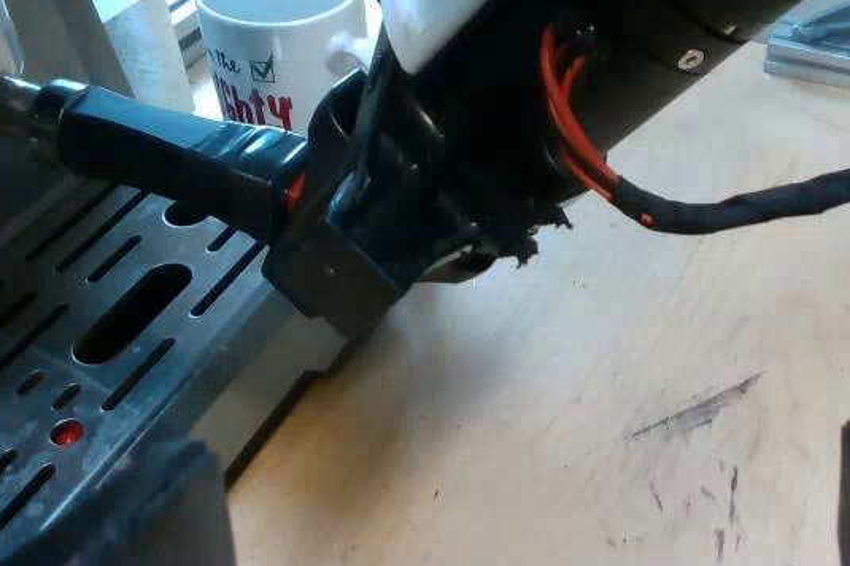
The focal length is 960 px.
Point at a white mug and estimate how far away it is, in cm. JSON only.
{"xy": [270, 61], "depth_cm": 45.8}
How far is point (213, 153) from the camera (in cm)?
26.3
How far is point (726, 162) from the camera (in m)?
0.53
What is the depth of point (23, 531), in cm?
29.4
